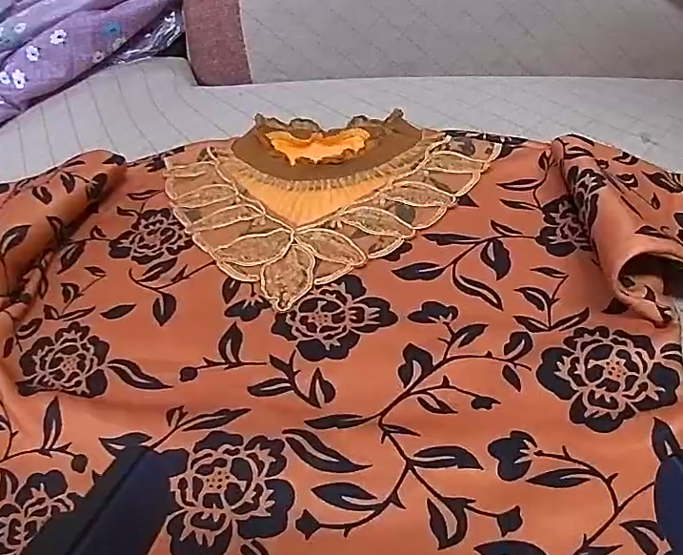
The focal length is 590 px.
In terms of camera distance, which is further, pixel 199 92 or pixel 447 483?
pixel 199 92

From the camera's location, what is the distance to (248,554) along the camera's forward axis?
0.241 meters

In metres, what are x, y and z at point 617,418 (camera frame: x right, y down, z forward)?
(0.137, 0.072, 0.266)

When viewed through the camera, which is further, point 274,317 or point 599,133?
point 599,133

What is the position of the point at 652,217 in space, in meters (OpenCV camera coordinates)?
(0.206, -0.040, 0.350)

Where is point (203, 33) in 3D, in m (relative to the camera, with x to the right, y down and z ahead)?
(-0.181, -0.306, 0.687)

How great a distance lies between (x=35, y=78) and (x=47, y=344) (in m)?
0.469

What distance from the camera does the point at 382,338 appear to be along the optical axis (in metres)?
0.333

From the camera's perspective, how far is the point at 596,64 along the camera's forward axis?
609 mm

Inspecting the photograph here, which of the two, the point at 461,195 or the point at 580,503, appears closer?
the point at 580,503

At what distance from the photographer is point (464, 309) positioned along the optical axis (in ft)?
1.130

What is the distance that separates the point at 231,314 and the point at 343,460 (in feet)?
0.431

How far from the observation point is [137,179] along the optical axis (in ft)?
1.660

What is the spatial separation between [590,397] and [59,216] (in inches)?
15.48

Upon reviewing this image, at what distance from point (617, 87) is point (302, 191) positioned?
380mm

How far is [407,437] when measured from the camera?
0.912 feet

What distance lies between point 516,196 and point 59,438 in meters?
0.350

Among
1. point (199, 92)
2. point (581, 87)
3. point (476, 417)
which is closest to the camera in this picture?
point (476, 417)

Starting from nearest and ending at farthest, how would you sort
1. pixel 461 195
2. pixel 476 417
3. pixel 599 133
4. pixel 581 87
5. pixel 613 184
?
pixel 476 417 < pixel 613 184 < pixel 461 195 < pixel 599 133 < pixel 581 87

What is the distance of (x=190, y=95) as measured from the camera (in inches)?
26.33

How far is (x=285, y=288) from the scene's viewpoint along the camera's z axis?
0.375m

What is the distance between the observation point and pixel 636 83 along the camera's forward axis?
0.574m

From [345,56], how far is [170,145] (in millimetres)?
237
